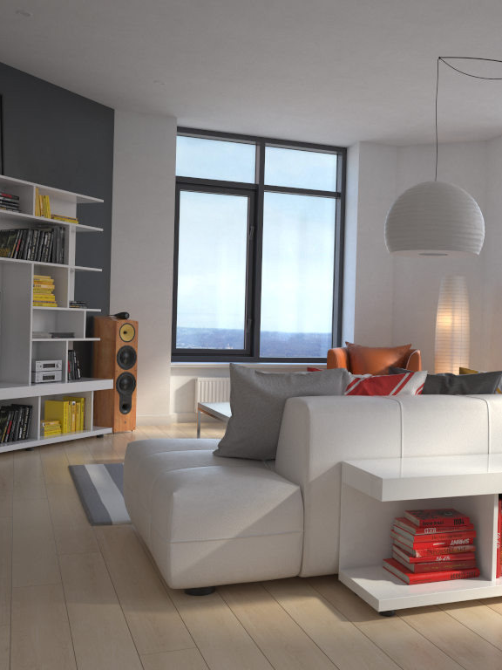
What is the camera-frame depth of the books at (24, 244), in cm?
599.2
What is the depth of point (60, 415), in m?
6.365
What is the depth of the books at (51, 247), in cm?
634.5
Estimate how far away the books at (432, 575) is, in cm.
298.1
